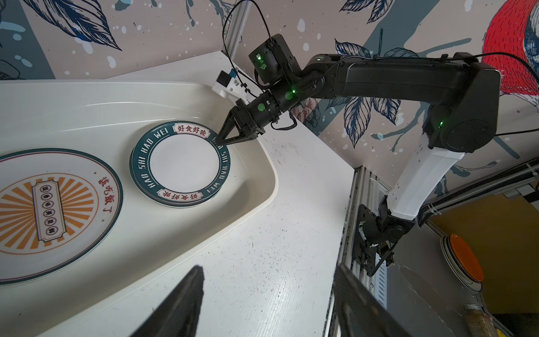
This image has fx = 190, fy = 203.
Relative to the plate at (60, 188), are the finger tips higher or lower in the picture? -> In the picture, the finger tips appear lower than the plate at (60, 188).
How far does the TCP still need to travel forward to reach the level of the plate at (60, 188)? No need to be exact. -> About 18 centimetres, forward only.
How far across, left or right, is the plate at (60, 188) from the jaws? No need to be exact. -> Just about 31 centimetres left.
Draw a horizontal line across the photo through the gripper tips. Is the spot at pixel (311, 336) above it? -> No.
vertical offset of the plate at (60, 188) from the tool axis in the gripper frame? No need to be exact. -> It's 7 centimetres down in the gripper's frame.
